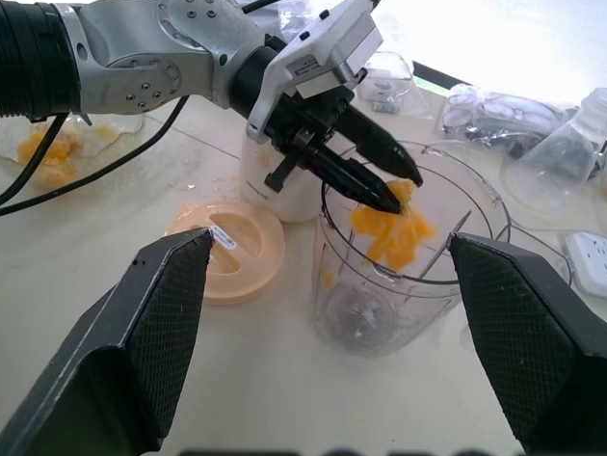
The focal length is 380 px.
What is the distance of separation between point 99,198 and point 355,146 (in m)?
0.326

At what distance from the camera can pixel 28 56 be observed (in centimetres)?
19.2

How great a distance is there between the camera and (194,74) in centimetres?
23.6

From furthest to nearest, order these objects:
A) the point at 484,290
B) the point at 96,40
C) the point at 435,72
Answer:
the point at 435,72 > the point at 96,40 > the point at 484,290

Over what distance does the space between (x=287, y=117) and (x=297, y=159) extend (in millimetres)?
28

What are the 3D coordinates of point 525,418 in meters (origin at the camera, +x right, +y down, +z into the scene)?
(0.040, 0.035, 0.069)

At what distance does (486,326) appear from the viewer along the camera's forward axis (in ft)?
0.275

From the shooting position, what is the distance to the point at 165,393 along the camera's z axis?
0.069 meters

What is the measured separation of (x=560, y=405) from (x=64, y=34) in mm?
253

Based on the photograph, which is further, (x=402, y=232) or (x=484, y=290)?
(x=402, y=232)

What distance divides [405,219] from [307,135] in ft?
0.303

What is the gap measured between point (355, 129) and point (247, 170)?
209mm

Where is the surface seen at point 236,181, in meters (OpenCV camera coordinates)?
(-0.089, -0.062, 0.506)

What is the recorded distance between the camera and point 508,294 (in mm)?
75

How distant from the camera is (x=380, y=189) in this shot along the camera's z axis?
0.831 ft

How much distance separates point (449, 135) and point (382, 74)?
0.507 ft

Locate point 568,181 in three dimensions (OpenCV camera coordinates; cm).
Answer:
(40.7, -7.1, 58.5)

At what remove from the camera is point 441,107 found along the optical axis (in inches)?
26.38

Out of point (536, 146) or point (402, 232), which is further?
point (536, 146)

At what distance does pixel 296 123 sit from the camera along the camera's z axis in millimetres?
232

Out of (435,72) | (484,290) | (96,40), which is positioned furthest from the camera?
(435,72)

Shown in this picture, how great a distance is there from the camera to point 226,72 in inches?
9.25

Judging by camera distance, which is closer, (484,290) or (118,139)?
(484,290)
